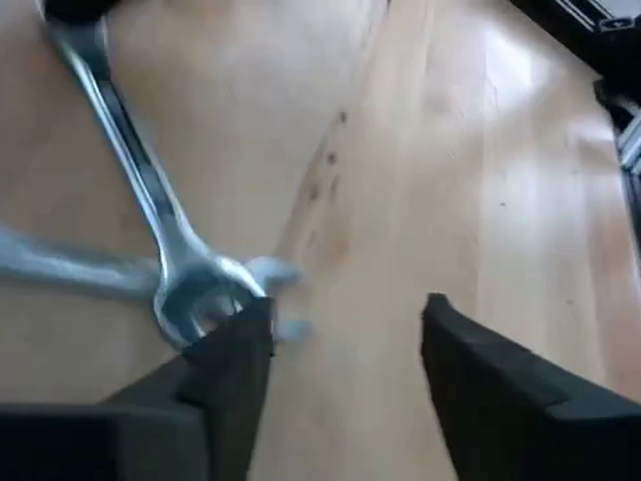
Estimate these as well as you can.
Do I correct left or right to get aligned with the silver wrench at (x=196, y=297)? left
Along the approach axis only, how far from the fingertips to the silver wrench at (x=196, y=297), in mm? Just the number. 24
